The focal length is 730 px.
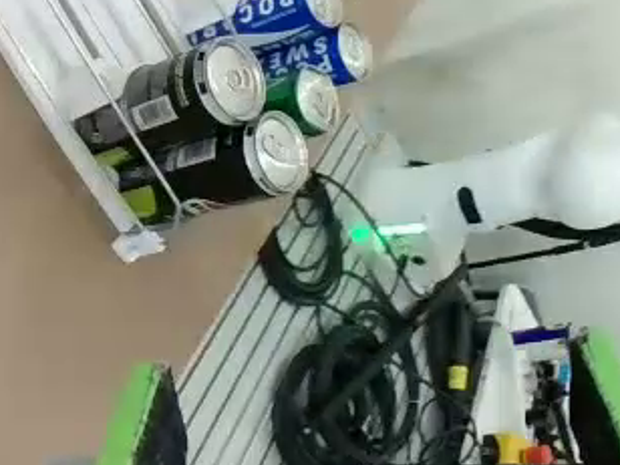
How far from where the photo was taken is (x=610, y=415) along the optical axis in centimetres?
11.8

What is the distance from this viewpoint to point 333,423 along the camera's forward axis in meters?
0.885

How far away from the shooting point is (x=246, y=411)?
827 millimetres

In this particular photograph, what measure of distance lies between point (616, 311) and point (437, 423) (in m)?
1.697

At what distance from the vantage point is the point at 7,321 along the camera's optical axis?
1.467 feet

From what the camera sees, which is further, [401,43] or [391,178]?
[401,43]

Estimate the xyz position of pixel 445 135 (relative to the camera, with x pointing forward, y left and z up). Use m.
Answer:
(2.304, -0.435, 0.308)

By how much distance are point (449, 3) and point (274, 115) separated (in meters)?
1.729

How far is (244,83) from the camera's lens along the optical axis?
444mm

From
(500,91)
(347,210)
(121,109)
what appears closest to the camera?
(121,109)

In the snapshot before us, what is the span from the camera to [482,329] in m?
1.293

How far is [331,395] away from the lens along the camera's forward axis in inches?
35.50

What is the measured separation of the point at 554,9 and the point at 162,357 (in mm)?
1736

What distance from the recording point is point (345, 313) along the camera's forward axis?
1.015 meters

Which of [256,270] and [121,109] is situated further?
[256,270]

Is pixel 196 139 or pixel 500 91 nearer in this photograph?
pixel 196 139

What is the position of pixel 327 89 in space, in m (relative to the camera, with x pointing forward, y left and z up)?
(0.528, -0.012, 0.104)

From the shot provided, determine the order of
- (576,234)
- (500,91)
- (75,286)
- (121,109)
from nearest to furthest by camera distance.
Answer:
(121,109) → (75,286) → (576,234) → (500,91)

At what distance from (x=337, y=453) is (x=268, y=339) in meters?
0.169

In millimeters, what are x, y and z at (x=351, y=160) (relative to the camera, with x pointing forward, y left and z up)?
(1085, -61, 108)

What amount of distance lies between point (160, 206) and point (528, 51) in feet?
5.773

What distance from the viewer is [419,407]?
1120 millimetres

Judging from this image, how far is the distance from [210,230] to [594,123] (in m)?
0.595
